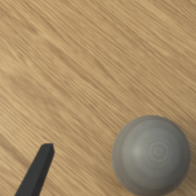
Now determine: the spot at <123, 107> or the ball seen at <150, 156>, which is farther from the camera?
I think the spot at <123, 107>.
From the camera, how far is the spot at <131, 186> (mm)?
225 mm or so.
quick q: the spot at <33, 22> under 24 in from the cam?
yep
